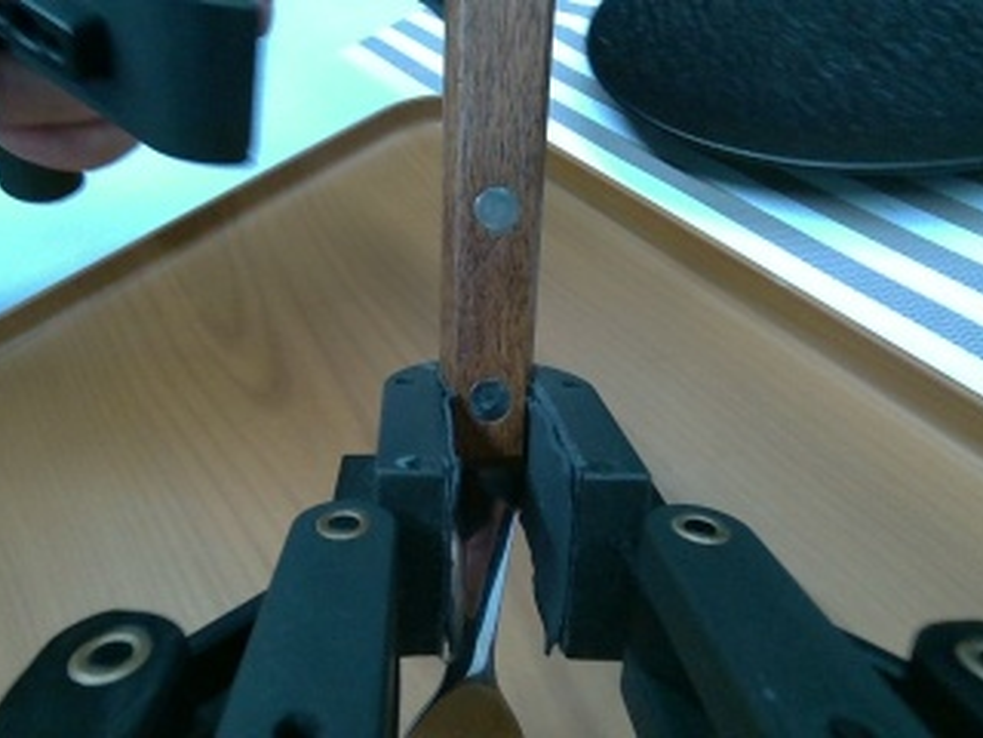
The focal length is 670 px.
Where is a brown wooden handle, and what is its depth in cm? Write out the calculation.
Pixel: (474, 299)
Opposite edges: (442, 229), (538, 231)
Size in pixels = sqrt((538 - 442)^2 + (231 - 229)^2) = 96 px
Real size ≈ 1.1 cm
Distance = focal length * real size / size in pixels = 670 * 1.1 / 96 = 7.7 cm
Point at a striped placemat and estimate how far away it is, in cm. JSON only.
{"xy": [932, 253], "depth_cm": 21.3}
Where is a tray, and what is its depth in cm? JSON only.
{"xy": [121, 435], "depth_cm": 23.2}
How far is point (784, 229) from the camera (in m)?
0.23
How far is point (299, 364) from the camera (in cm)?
23.5
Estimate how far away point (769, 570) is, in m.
0.06
